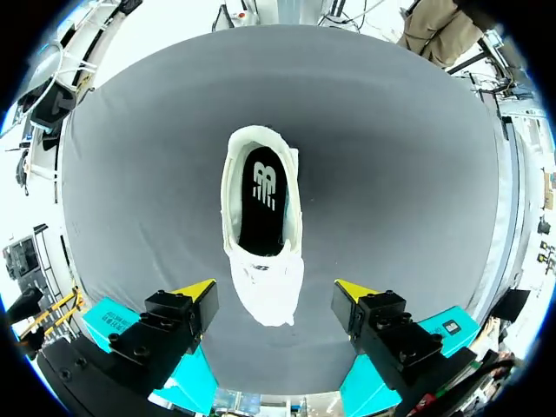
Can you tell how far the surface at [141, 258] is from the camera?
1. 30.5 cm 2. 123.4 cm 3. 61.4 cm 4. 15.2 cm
1. 30.5 cm
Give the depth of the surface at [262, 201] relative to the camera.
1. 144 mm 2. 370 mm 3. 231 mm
3. 231 mm
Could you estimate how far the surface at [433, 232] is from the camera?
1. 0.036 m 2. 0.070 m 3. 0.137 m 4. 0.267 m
4. 0.267 m
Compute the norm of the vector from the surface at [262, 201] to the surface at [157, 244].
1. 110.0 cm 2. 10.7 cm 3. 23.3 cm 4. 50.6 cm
3. 23.3 cm
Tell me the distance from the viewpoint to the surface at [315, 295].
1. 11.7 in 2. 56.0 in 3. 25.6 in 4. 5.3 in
1. 11.7 in
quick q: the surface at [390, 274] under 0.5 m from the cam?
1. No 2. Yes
2. Yes
